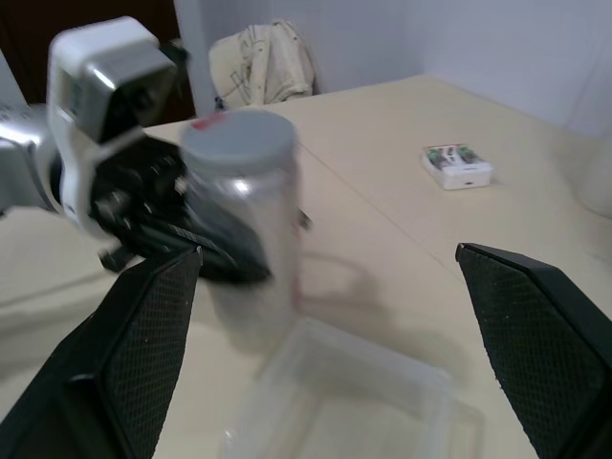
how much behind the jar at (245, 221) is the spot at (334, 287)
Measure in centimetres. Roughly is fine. 17 cm
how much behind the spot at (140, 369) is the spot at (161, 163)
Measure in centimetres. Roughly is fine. 13 cm
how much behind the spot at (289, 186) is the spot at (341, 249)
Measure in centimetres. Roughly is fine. 21 cm
